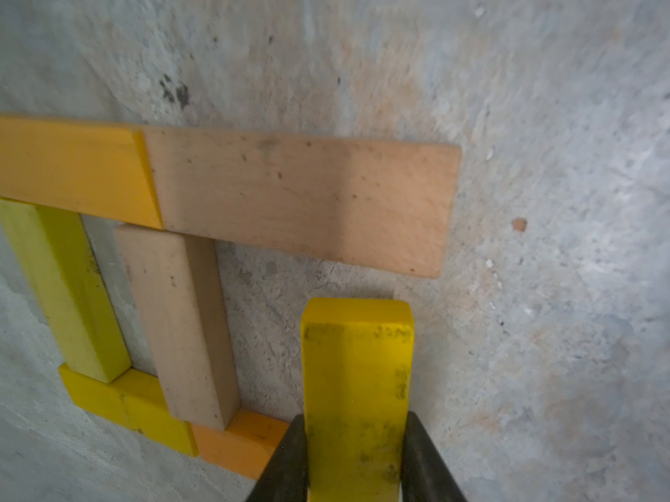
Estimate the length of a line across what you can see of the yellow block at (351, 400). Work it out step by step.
True size ≈ 2.8 cm
Opposite edges: (304, 400), (408, 400)
Apparent size = 408 - 304 = 104 px
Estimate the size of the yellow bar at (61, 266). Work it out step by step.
True size ≈ 8.3 cm
Opposite edges: (32, 204), (114, 378)
Apparent size = √((114 - 32)² + (378 - 204)²) = 192 px
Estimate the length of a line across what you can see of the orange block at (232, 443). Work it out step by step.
True size ≈ 2.9 cm
Opposite edges: (224, 467), (246, 410)
Apparent size = √((246 - 224)² + (467 - 410)²) = 61 px
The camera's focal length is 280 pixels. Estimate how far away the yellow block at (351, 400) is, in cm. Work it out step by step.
Depth = focal length · true size / apparent size = 280 · 2.8 / 104 = 7.5 cm
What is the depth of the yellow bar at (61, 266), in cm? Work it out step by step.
Depth = focal length · true size / apparent size = 280 · 8.3 / 192 = 12.1 cm
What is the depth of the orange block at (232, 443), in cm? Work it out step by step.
Depth = focal length · true size / apparent size = 280 · 2.9 / 61 = 13.3 cm
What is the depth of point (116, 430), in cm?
19.2
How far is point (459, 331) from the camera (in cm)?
9.0
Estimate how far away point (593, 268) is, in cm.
7.2
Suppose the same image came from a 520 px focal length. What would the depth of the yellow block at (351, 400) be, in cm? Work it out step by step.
Depth = focal length · true size / apparent size = 520 · 2.8 / 104 = 14.0 cm
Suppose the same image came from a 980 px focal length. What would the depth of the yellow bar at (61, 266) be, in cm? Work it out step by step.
Depth = focal length · true size / apparent size = 980 · 8.3 / 192 = 42.4 cm
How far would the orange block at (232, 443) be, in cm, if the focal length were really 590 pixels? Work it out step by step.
Depth = focal length · true size / apparent size = 590 · 2.9 / 61 = 28.0 cm
